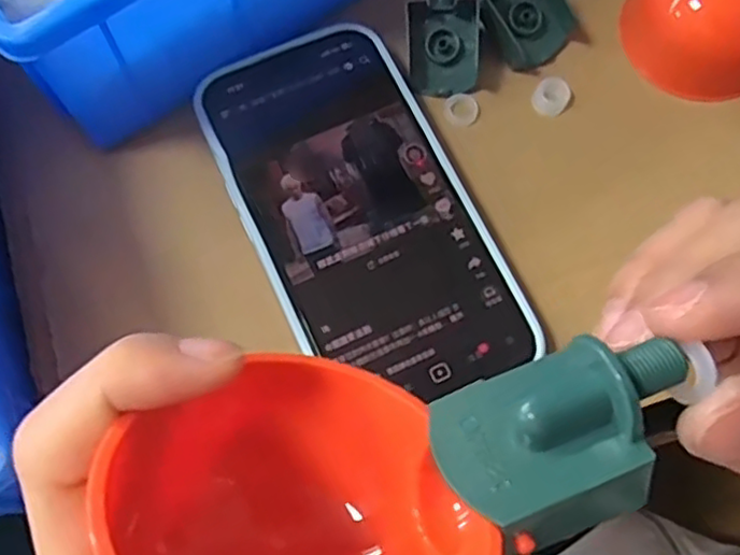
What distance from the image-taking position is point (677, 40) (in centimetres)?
26.4

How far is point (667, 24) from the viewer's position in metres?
0.26

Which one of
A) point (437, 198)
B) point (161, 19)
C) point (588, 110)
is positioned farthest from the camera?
point (588, 110)

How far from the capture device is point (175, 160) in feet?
0.86

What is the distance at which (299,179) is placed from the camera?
25.1 cm

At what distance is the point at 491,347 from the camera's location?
0.767 ft

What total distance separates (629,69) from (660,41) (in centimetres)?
1.6

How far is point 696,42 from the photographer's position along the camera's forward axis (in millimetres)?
263

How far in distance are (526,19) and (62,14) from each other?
6.57 inches

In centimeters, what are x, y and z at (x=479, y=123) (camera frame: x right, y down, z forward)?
(4.2, -5.9, 27.2)

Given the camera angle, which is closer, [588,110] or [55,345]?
[55,345]

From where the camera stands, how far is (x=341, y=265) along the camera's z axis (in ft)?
0.79

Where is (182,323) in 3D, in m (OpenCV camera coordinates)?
(-0.064, 0.016, 0.242)

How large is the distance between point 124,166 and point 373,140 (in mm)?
93

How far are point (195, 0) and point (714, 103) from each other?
19.7 cm

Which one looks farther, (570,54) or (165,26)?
(570,54)

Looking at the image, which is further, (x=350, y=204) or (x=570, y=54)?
(x=570, y=54)

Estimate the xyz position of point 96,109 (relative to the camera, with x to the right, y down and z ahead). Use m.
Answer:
(-0.094, -0.058, 0.242)

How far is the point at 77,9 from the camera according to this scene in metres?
0.20

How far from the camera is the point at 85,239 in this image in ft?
0.83

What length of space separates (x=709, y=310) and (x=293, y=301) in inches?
5.67

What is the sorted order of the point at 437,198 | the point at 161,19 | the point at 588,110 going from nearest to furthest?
1. the point at 161,19
2. the point at 437,198
3. the point at 588,110

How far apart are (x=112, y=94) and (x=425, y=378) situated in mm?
142
